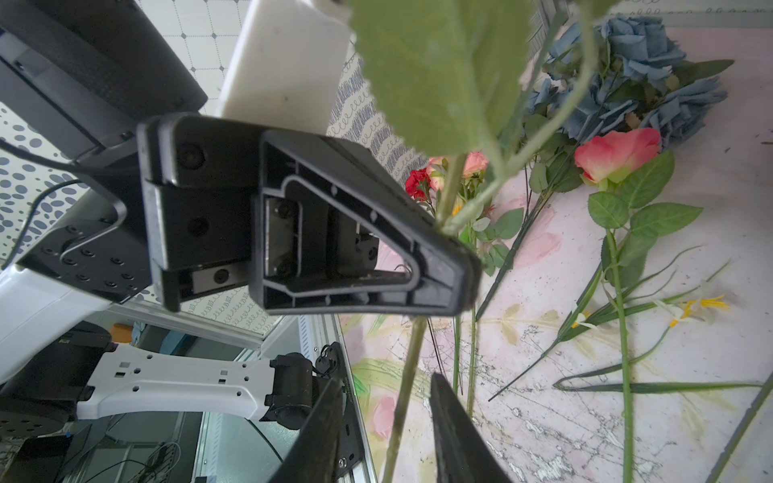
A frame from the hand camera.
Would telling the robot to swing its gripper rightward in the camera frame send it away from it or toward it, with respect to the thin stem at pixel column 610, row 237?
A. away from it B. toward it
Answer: B.
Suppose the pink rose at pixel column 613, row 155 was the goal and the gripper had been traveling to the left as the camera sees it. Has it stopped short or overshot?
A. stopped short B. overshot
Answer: B.
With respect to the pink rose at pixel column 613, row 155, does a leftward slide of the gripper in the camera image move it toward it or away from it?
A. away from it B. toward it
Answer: A.
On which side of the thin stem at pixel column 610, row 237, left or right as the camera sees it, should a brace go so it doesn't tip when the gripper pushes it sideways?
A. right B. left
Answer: A.
